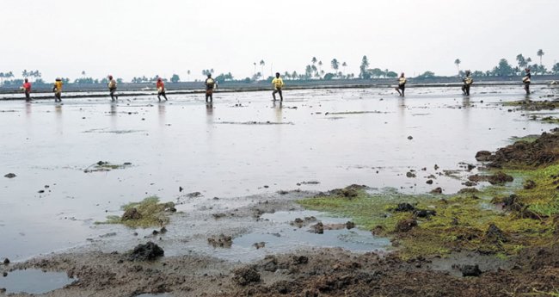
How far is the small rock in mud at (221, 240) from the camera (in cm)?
650.6
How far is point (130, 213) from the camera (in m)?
7.500
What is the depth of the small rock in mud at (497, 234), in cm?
615.6
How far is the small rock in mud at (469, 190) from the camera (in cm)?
853.9
